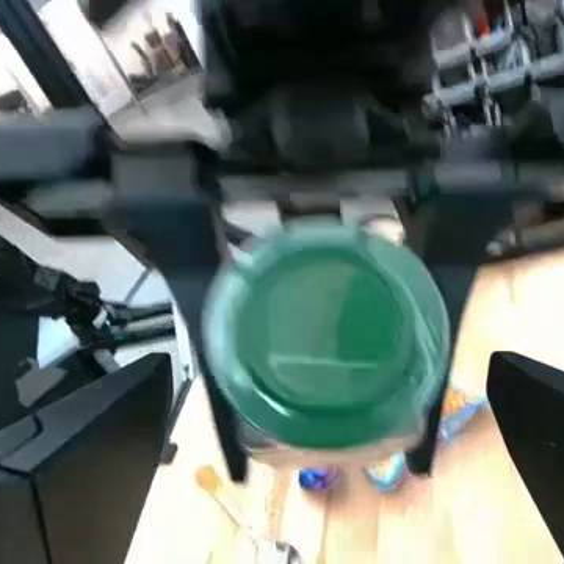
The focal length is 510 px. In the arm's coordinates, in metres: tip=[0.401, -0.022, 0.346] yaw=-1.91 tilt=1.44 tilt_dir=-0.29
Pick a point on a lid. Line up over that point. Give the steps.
Lid: pixel (325, 328)
Going straight down, the gripper lands at: (329, 371)
Offset right in the image ≈ 0.005 m
Offset up in the image ≈ -0.007 m (measured in the arm's xy plane; from this camera angle, the point appears above the landing spot)
Image right, in the arm's axes = (cos(yaw), sin(yaw)) = (cos(-1.91), sin(-1.91)) = (-0.333, -0.943)
Image up, in the arm's axes = (-sin(yaw), cos(yaw)) = (0.943, -0.333)
Move = offset right × image right + offset up × image up = 0.005 × (-0.333, -0.943) + (-0.007) × (0.943, -0.333) = (-0.008, -0.002) m
Target = tip + move = (0.401, -0.022) + (-0.008, -0.002) = (0.393, -0.024) m
Distance to move = √((-0.008)² + (-0.002)²) = 0.008 m
Lined up before moving (within 0.02 m)? 0.008 < 0.02, so yes
